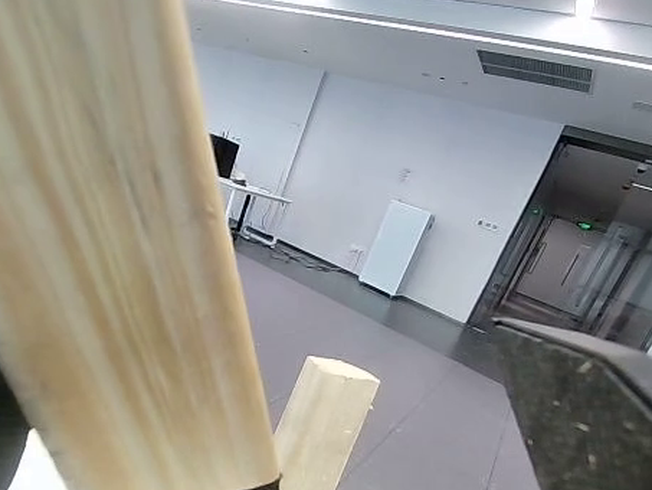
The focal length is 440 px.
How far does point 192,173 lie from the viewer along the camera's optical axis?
0.222 feet

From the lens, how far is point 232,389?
72 mm

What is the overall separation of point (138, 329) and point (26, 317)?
0.015m

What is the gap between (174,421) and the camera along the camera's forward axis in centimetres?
6.9

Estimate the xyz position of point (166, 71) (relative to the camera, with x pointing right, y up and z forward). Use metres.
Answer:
(-0.024, 0.025, 0.066)

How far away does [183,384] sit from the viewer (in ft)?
0.224

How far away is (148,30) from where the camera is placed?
0.206 feet

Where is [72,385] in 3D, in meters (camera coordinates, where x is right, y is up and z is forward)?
(-0.039, -0.021, 0.061)

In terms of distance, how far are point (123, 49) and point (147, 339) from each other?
42mm

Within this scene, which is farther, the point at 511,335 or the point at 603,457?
the point at 511,335

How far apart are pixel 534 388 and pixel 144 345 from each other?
0.068 meters

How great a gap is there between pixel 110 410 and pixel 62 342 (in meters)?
0.014

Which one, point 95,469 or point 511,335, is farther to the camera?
point 511,335

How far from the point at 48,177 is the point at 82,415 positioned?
37mm

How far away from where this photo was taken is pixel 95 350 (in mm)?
61

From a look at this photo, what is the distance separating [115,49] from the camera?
62mm

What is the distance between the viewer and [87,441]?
0.212 feet

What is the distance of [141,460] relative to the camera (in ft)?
0.225

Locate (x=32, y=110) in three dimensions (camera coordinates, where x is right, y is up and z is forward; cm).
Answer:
(-4.1, 1.9, 5.9)

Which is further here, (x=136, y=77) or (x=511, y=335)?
(x=511, y=335)

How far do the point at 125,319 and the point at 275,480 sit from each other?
4.3 centimetres
